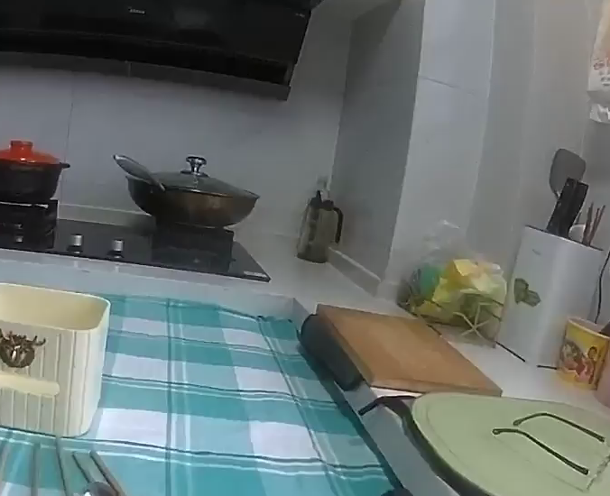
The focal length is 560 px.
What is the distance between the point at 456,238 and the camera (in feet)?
3.912

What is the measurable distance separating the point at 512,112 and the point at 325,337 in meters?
0.685

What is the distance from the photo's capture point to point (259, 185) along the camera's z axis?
1.639m

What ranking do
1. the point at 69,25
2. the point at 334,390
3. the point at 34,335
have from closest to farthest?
1. the point at 34,335
2. the point at 334,390
3. the point at 69,25

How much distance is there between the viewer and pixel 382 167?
4.391 feet

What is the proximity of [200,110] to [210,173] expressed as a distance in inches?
7.38

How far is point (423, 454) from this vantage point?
0.542 m

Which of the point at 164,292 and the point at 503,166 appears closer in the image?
the point at 164,292

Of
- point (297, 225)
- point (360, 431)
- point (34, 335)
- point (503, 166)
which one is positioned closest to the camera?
point (34, 335)

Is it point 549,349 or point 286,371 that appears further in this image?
point 549,349

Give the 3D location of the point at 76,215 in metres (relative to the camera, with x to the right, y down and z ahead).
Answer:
(-0.640, -0.100, 1.477)

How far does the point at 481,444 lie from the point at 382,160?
0.887m

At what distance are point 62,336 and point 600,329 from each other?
954 millimetres

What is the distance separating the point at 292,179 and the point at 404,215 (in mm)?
516

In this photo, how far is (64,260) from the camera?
1025 mm

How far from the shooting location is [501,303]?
1.067 m

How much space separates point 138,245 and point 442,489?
38.11 inches

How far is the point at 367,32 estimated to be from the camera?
1487 millimetres

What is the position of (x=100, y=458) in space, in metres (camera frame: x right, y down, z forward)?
(-0.197, 0.209, 0.493)

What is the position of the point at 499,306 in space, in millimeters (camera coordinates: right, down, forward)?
(397, 102, 1068)

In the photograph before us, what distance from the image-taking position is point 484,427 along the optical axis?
0.613 meters

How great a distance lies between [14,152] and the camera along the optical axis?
3.819ft

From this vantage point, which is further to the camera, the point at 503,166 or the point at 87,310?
the point at 503,166
